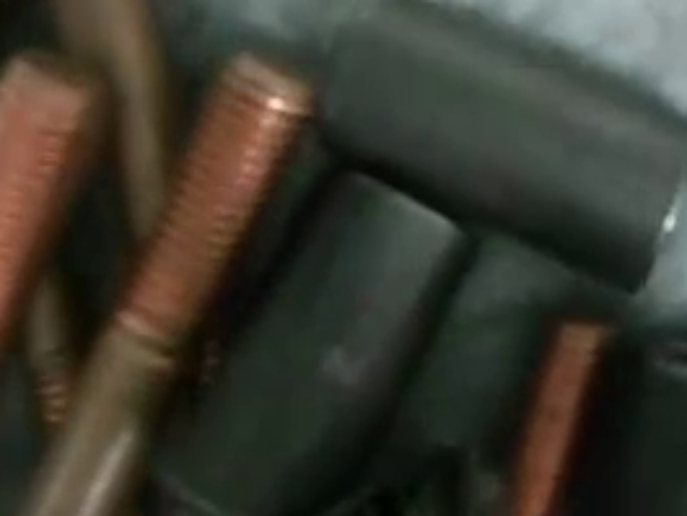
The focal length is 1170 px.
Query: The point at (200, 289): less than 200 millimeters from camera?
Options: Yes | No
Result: Yes
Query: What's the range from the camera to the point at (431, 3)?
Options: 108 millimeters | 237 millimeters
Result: 108 millimeters
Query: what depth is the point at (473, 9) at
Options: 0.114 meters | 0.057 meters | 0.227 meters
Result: 0.114 meters
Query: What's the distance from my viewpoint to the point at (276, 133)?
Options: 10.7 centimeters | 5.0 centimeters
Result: 10.7 centimeters
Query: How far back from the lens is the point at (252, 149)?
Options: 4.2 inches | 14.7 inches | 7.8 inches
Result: 4.2 inches
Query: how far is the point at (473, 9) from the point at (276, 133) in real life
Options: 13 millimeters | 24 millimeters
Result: 24 millimeters
